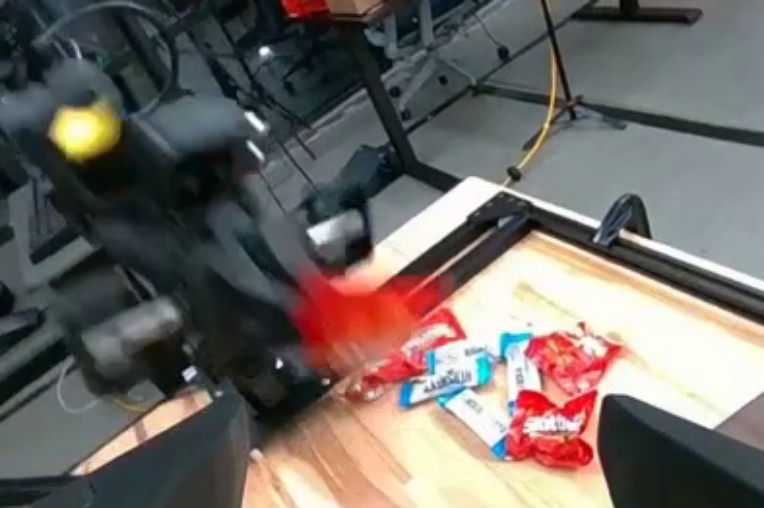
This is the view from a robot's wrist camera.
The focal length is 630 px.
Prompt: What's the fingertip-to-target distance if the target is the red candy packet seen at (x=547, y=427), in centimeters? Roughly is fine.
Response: 45 centimetres

